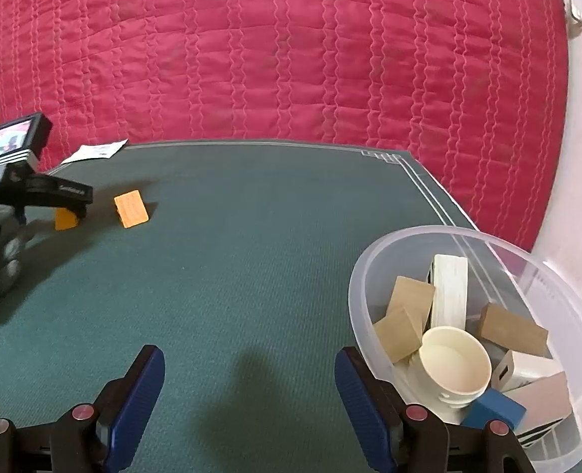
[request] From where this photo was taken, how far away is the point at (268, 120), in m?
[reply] Around 0.656 meters.
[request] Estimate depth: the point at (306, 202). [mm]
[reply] Around 373 millimeters.
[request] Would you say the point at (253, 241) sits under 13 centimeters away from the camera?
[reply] No.
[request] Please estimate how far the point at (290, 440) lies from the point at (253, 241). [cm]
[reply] Around 19.3 centimeters.
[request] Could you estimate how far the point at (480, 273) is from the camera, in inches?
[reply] Around 10.2 inches.
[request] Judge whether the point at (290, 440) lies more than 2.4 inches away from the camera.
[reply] Yes.
